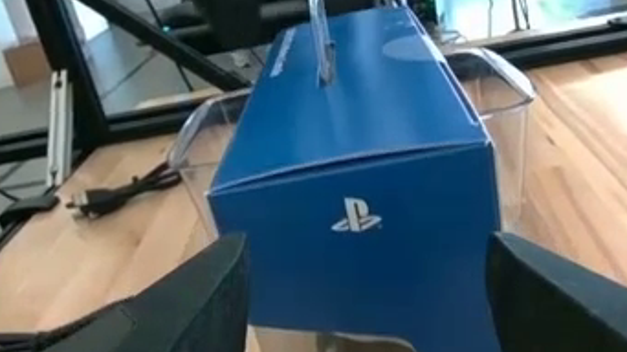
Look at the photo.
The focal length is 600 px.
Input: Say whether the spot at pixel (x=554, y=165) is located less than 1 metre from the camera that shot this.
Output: yes
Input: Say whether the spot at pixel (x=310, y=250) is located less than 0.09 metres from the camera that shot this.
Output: no
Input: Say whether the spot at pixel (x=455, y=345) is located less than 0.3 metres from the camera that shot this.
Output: yes
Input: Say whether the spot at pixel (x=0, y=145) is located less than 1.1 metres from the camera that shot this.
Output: yes
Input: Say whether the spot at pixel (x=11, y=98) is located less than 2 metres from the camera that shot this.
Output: no
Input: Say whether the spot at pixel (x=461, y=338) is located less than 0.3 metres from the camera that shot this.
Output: yes
